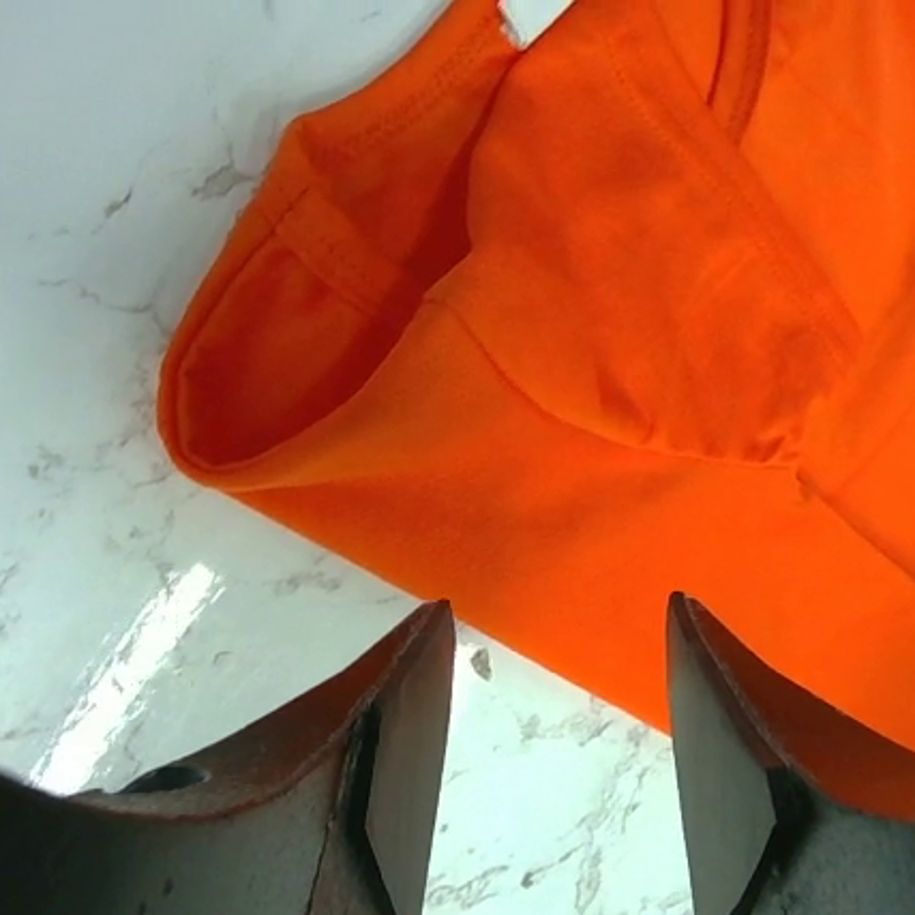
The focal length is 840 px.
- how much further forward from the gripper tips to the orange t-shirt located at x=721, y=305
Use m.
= 0.143
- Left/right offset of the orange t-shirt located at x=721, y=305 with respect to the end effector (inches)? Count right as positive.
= 2.0
